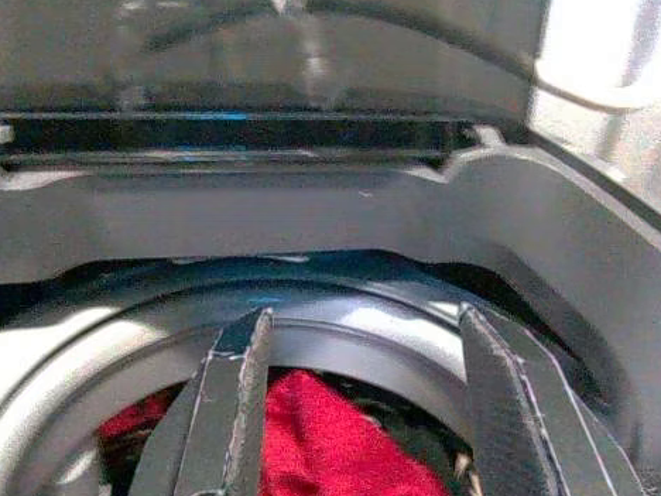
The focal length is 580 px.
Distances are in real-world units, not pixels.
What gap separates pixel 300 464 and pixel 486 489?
0.29 metres

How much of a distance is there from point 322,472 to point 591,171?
247mm

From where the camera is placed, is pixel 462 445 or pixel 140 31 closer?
pixel 140 31

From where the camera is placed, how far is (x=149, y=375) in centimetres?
42.7

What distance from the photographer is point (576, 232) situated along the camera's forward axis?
1.128 feet

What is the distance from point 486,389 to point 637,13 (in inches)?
21.23

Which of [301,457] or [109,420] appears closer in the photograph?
[301,457]

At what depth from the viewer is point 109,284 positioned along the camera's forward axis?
1.294 ft

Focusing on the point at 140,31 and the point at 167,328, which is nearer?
the point at 140,31

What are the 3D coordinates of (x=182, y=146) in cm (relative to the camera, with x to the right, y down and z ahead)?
(-9.1, -6.3, 35.0)

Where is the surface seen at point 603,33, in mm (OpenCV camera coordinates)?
(243, -191, 528)

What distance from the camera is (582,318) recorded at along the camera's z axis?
34.0 centimetres

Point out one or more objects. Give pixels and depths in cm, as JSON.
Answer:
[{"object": "red garment", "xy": [326, 475], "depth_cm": 35.7}]

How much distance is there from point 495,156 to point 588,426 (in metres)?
0.32

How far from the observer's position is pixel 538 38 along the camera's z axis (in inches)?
15.11

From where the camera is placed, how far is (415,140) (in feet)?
1.26

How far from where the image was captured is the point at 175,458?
71mm

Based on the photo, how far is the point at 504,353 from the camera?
0.09 m
